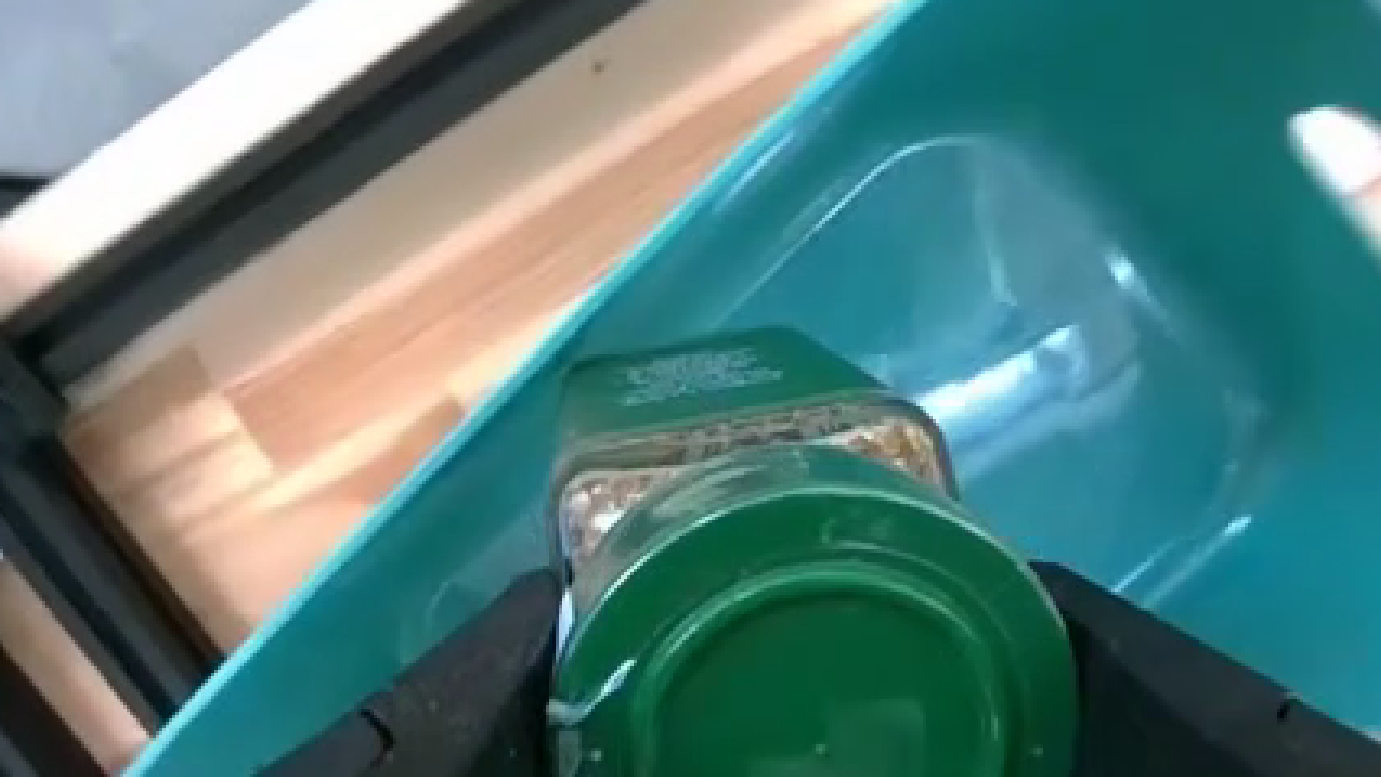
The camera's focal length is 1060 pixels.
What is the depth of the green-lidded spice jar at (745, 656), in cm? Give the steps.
Real size ≈ 4.1 cm
Endpoints: (560, 656), (1070, 656)
Size in the image = 1070 − 560 = 510 px
Distance = focal length × real size / size in the image = 1060 × 4.1 / 510 = 8.5 cm
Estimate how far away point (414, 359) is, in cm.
28.9
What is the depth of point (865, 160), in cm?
26.7
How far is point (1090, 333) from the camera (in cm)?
27.5
